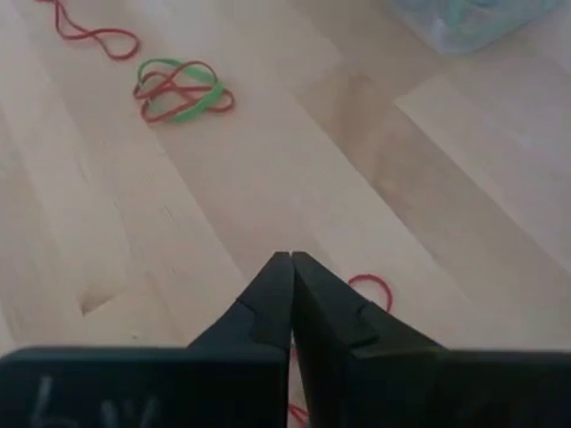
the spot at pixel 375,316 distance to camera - 7 cm
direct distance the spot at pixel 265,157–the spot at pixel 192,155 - 5 cm
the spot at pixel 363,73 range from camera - 27 cm
